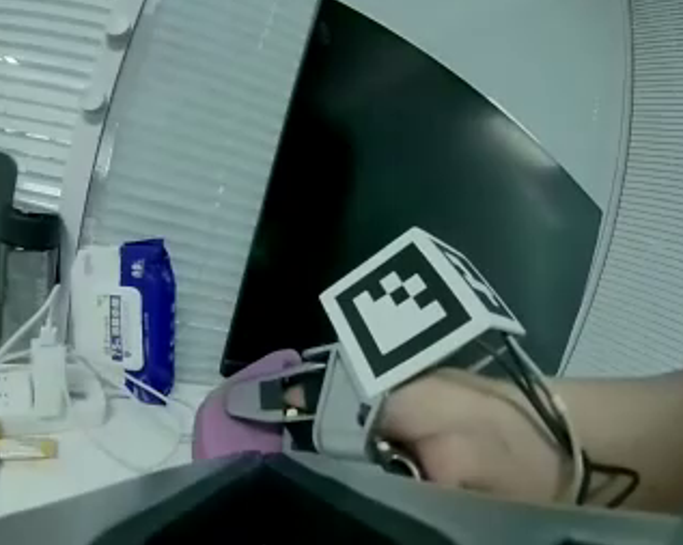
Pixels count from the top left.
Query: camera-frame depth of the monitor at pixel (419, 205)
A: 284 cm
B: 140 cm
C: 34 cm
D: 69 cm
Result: C
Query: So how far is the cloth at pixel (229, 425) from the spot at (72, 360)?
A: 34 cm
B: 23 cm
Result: B
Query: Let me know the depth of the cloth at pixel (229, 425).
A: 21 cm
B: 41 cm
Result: A
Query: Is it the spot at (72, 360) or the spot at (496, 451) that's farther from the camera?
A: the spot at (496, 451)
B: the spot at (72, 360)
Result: B
